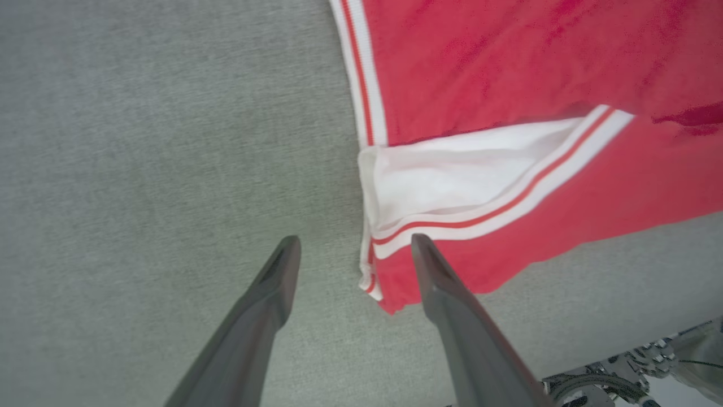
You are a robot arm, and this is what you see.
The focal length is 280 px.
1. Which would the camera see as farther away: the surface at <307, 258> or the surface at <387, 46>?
The surface at <307, 258>, it's more distant.
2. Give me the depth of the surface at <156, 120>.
The depth is 142mm.
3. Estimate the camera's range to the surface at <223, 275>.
About 167mm from the camera.
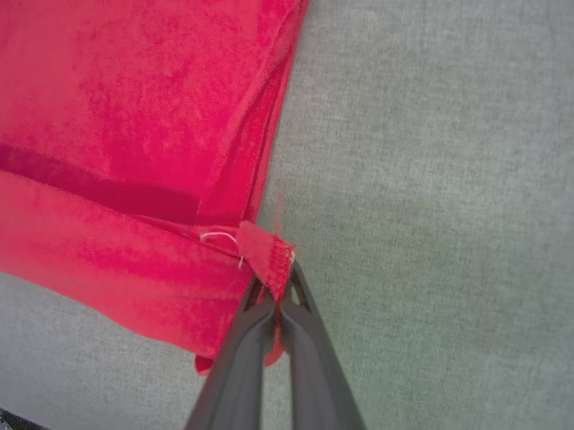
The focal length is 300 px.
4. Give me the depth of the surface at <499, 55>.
The depth is 131mm.
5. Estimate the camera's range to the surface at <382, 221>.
About 132mm from the camera.
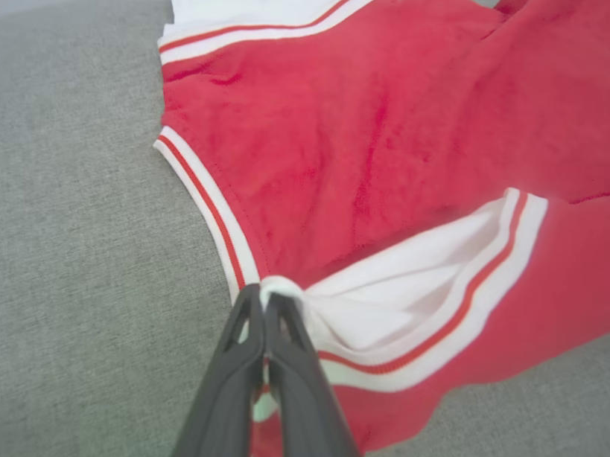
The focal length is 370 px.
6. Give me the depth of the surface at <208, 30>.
The depth is 228mm.
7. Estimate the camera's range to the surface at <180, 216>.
About 195mm from the camera.
